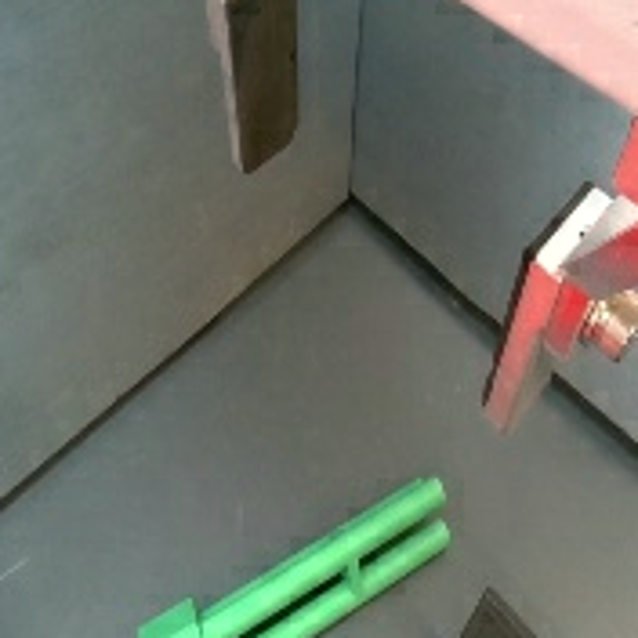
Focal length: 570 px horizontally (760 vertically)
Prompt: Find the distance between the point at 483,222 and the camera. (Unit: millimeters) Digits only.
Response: 358

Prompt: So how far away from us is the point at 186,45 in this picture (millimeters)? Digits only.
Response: 354

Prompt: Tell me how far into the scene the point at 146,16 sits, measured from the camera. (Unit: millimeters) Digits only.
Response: 342

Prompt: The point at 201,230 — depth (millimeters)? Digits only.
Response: 359

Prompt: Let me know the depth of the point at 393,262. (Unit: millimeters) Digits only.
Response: 392

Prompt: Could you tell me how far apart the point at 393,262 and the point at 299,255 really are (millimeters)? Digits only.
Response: 65

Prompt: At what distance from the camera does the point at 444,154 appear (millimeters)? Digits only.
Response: 376

